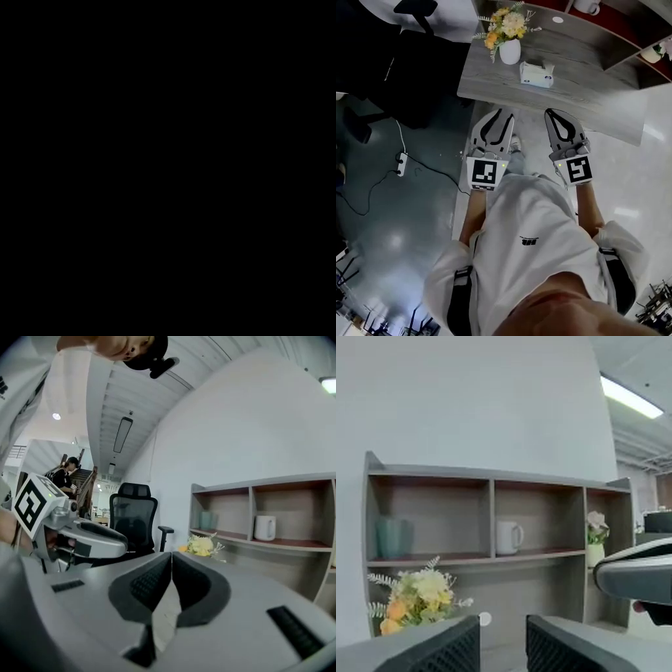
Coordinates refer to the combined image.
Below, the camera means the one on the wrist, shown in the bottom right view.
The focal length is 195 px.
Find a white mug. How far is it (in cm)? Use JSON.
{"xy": [510, 533], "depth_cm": 53.2}
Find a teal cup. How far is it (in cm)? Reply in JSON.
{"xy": [392, 536], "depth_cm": 46.8}
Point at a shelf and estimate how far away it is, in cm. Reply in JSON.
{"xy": [488, 561], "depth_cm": 48.8}
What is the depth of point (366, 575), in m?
0.390
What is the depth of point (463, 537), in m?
0.602
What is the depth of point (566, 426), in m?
0.747
